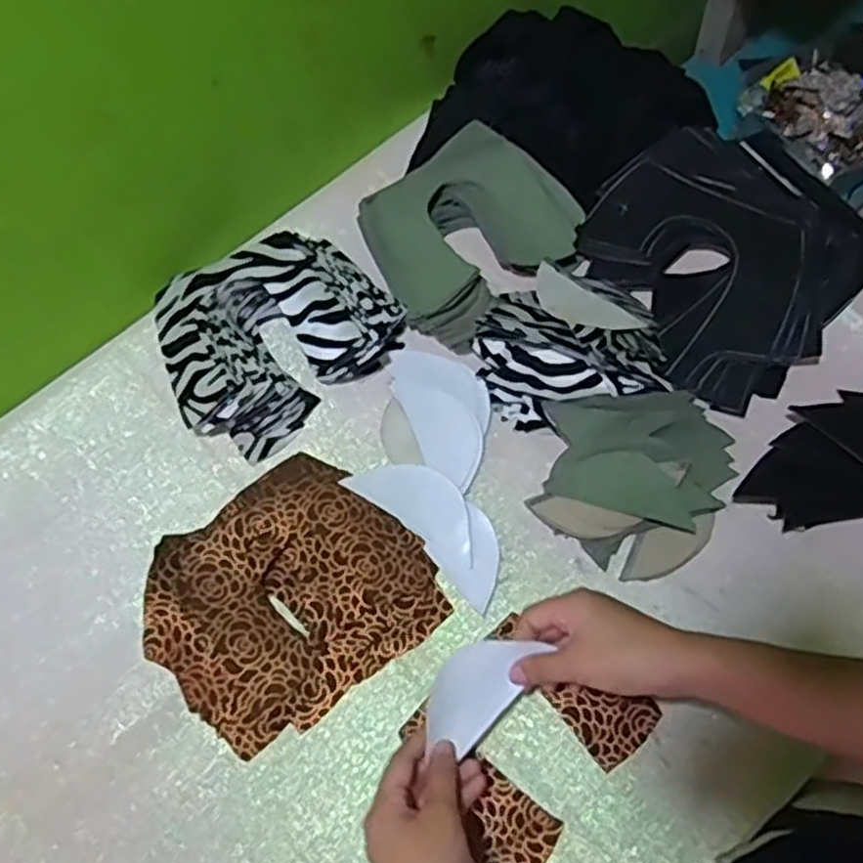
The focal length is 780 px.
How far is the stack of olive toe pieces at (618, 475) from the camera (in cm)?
57.8
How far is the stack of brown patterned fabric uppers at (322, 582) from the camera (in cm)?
55.3
